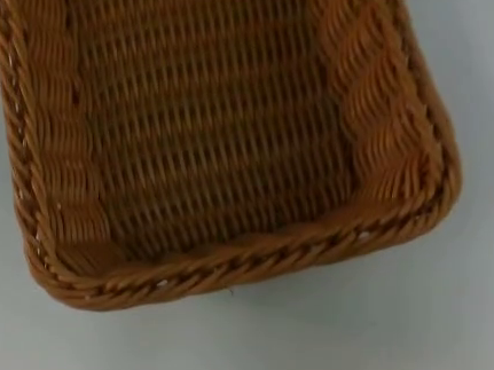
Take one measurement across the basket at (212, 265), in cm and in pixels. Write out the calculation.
Real span ≈ 19.0 cm
Opposite edges: (7, 134), (428, 73)
Apparent span = √((428 - 7)² + (134 - 73)²) = 425 px
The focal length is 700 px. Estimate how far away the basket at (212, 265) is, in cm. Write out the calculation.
Distance = focal length × real span / apparent span = 700 × 19.0 / 425 = 31.3 cm
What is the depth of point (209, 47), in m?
0.377
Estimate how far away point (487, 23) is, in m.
0.387
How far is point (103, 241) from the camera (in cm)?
34.8
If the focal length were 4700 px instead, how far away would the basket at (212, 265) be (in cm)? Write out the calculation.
Distance = focal length × real span / apparent span = 4700 × 19.0 / 425 = 210.1 cm
